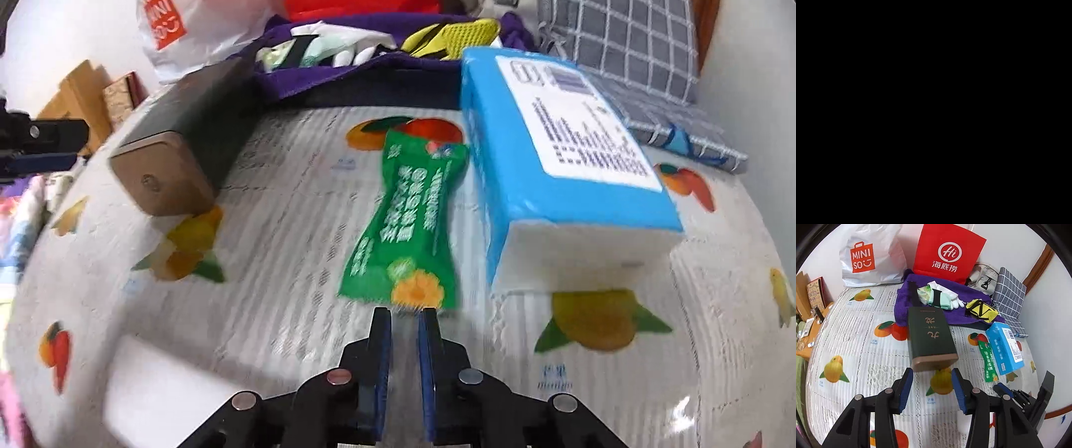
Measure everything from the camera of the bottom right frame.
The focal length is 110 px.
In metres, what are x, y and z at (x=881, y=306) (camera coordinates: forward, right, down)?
(0.262, -0.142, -0.106)

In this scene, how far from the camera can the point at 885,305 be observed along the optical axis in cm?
26.7

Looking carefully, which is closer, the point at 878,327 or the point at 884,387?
the point at 884,387

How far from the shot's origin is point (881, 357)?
20.0 centimetres

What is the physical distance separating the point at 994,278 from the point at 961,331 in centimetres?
32.4

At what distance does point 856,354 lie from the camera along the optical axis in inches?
7.26

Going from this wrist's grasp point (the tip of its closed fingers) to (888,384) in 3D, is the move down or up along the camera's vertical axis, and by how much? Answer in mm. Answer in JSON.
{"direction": "down", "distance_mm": 42}

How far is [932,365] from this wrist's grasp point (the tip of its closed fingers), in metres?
0.053

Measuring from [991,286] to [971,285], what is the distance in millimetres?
99

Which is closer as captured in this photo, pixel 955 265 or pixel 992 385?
pixel 992 385

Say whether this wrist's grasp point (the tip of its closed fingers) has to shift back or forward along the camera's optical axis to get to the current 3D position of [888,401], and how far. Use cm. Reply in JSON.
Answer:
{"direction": "back", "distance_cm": 6.6}

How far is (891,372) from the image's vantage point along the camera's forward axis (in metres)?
0.193

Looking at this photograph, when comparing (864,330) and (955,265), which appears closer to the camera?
(864,330)

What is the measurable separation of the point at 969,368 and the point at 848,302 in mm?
405

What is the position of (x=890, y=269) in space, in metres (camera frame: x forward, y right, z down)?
(0.254, -0.131, -0.234)

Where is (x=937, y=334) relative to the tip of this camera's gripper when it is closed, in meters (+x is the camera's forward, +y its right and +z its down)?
(0.056, 0.010, -0.050)

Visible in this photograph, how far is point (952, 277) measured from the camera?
36.0 centimetres

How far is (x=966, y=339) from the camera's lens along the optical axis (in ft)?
0.933

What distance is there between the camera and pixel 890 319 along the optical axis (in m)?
0.250

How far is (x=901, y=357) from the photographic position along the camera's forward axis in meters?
0.213

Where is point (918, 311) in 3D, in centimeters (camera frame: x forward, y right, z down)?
(20.3, -2.7, -6.4)

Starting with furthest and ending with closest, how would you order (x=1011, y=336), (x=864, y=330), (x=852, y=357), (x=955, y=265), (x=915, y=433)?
(x=955, y=265)
(x=1011, y=336)
(x=864, y=330)
(x=852, y=357)
(x=915, y=433)

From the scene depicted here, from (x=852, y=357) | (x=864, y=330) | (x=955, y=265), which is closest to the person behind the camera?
(x=852, y=357)

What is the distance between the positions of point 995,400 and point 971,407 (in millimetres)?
23

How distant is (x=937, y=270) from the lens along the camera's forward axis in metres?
0.334

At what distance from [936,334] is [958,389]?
0.116 metres

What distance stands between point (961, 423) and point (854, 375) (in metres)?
0.244
